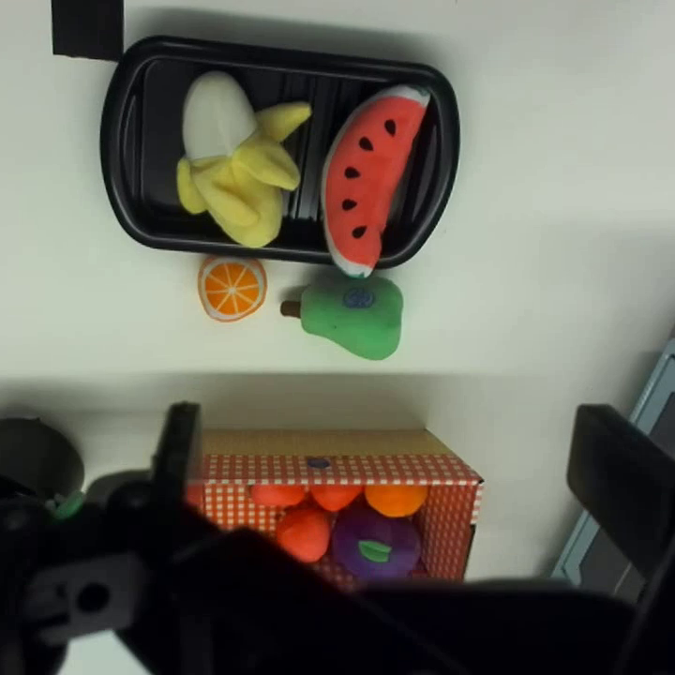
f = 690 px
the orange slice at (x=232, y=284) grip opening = 5 cm
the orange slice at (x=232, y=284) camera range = 54 cm
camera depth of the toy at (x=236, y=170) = 48 cm
